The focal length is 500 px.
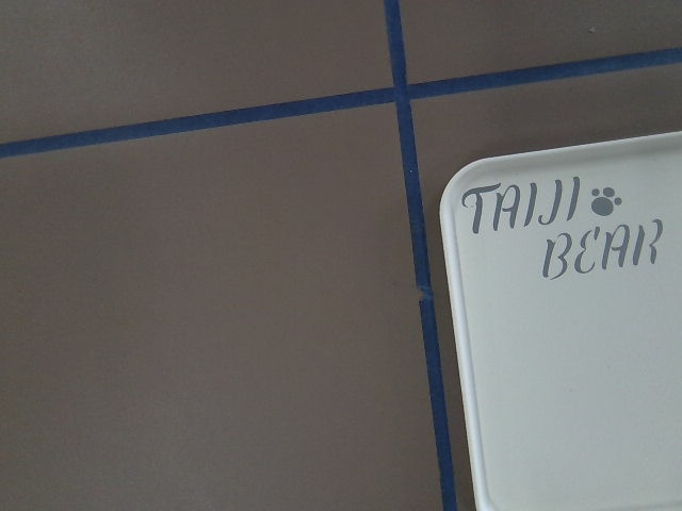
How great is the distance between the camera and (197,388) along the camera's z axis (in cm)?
35.6

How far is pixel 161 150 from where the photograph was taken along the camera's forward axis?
34.3cm

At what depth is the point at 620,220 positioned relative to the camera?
330 mm

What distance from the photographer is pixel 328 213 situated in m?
0.34

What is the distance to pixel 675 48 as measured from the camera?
32.1 centimetres

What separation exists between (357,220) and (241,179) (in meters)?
0.09

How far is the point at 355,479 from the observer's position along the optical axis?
355 millimetres

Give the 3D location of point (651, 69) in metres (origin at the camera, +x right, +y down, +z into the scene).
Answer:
(0.203, -0.124, 0.323)

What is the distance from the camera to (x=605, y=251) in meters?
0.33

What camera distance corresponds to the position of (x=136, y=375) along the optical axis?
1.172 ft

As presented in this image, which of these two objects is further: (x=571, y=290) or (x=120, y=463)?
(x=120, y=463)

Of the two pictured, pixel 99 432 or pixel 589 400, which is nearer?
pixel 589 400

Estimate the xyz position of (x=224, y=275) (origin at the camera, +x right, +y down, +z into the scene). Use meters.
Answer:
(-0.082, 0.012, 0.348)

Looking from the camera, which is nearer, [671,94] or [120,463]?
[671,94]

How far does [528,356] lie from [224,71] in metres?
0.28

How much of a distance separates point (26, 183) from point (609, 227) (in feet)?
1.32

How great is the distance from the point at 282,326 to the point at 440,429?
0.436ft

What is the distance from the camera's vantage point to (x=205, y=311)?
0.35 m

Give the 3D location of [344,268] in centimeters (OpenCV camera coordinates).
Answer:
(0.2, 0.7, 34.4)

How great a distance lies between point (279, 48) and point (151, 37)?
0.09 metres

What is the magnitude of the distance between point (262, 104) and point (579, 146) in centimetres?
21.0
